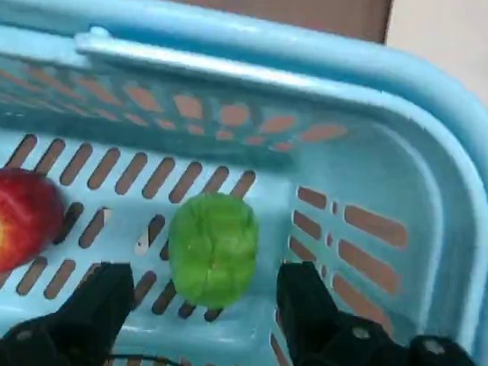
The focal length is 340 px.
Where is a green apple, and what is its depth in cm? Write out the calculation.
Location: (212, 250)
Edges: (206, 307), (218, 192)
Size in pixels = sqrt((218 - 206)**2 + (307 - 192)**2) = 116 px
Real size ~ 7.4 cm
Depth = focal length * real size / size in pixels = 340 * 7.4 / 116 = 21.7 cm
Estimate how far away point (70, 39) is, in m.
0.10
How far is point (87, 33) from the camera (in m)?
0.10
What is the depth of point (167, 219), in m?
0.27
